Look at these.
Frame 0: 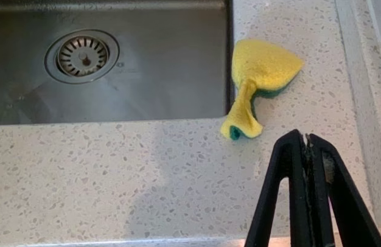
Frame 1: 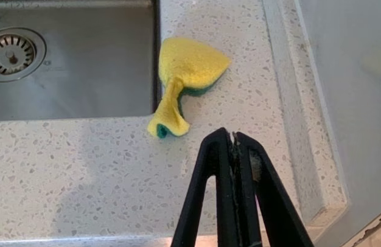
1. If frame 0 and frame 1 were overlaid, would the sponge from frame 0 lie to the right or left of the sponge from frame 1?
Right
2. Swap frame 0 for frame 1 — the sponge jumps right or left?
Left
